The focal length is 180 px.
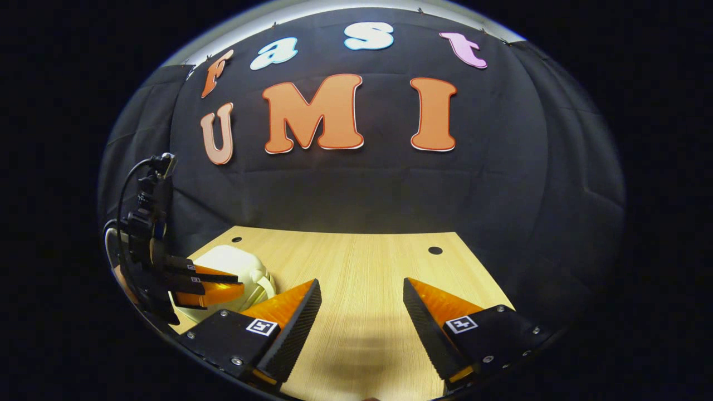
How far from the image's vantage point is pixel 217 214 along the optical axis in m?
0.728

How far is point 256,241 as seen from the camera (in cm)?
65.3

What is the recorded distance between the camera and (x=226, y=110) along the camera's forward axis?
472 mm

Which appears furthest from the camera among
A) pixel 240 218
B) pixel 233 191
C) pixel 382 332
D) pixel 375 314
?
pixel 240 218

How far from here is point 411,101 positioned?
0.441 m

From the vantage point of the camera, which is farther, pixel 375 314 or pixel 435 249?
pixel 435 249

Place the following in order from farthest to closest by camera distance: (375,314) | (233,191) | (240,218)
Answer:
(240,218)
(233,191)
(375,314)

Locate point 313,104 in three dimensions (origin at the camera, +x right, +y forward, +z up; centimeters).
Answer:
(-14.6, 47.0, 36.3)

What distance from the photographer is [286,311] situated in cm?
9.1

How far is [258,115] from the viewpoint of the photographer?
0.489 meters

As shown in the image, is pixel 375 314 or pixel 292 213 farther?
pixel 292 213

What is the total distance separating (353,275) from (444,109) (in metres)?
0.643

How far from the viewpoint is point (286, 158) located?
0.569 metres

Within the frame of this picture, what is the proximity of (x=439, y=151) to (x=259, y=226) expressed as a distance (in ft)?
2.730

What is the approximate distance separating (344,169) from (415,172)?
0.234 metres

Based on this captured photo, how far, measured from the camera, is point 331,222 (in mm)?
689

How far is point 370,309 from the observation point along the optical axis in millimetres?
360

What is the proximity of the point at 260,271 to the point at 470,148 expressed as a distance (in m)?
0.726

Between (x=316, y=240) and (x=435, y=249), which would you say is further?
(x=316, y=240)

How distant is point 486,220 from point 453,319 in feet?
2.357

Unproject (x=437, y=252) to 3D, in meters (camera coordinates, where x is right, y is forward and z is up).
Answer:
(0.270, 0.561, -0.185)

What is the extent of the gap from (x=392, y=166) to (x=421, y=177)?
0.106 meters

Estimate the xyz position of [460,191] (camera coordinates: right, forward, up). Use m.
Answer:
(0.360, 0.567, 0.056)
